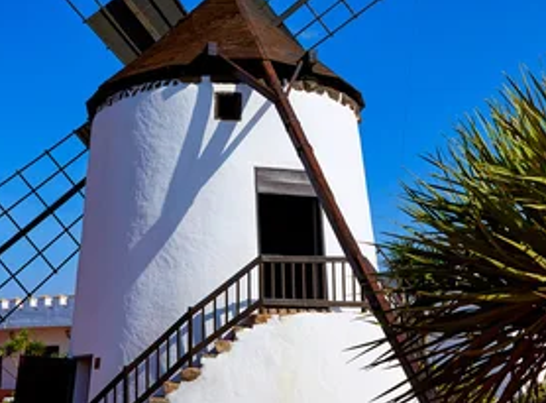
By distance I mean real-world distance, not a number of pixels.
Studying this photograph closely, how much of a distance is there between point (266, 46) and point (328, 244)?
344 cm

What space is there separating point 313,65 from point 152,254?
13.2 ft

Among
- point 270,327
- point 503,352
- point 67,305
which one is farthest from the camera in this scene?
point 67,305

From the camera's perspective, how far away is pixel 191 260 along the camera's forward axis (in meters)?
12.9

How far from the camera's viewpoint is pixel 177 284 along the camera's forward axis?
12.8 meters

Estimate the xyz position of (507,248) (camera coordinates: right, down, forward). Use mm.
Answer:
(975, 194, 3767)

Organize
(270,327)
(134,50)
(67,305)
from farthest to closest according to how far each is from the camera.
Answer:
(67,305), (134,50), (270,327)

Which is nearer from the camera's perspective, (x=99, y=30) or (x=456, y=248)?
(x=456, y=248)

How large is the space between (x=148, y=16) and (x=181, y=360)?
25.8 feet

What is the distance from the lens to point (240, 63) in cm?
1358

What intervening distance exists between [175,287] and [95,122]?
12.2 feet

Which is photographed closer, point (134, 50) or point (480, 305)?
point (480, 305)

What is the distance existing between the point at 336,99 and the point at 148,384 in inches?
215

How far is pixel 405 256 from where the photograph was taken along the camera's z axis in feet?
14.6

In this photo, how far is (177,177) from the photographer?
13.2 metres

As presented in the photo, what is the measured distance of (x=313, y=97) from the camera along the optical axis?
1390cm

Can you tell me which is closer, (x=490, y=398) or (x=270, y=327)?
(x=490, y=398)

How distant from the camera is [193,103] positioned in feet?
44.1

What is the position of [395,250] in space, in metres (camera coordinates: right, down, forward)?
(0.62, 0.25, 4.52)

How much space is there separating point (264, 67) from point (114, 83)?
9.04ft

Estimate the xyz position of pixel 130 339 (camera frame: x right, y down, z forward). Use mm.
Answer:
(-2121, 2039, 12829)

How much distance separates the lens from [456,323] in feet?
12.4

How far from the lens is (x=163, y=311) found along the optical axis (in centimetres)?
1277
